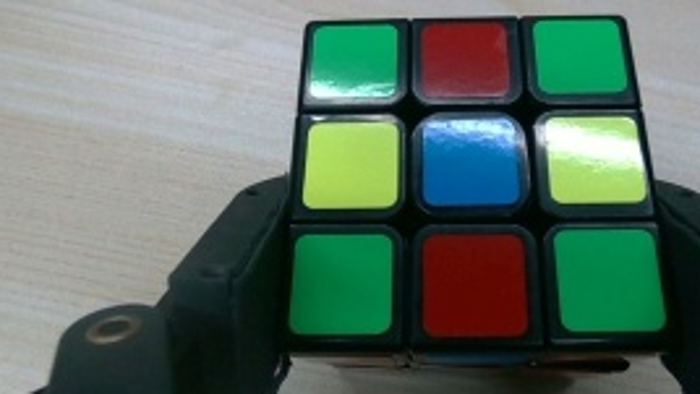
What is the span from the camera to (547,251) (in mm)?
79

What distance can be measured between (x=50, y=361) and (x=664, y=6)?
0.188 meters

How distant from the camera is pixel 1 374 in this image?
14.4 centimetres

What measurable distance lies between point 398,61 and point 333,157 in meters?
0.020

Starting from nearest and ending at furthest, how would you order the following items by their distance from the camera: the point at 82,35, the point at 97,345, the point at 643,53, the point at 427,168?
the point at 97,345 → the point at 427,168 → the point at 643,53 → the point at 82,35

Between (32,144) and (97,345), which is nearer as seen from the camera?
(97,345)

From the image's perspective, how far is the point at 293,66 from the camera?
164 millimetres

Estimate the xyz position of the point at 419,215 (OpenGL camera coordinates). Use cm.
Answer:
(1.1, -0.3, -8.4)

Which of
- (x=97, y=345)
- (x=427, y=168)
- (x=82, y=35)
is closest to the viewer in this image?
(x=97, y=345)

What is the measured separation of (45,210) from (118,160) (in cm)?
2.2

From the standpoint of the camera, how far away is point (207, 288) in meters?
0.068

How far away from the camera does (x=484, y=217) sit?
0.271 ft

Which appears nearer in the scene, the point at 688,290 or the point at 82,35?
the point at 688,290

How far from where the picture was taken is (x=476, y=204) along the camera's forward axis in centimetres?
8.3

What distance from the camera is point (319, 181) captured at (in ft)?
0.289

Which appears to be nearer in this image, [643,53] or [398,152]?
[398,152]

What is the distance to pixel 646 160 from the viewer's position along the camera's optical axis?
83 mm

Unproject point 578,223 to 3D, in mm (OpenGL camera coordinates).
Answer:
(34, -4, -80)

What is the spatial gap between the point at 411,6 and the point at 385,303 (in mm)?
112

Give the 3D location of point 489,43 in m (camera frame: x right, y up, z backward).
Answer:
(0.024, 0.026, -0.093)

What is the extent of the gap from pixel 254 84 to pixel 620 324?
0.120 m

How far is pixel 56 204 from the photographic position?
0.158 meters
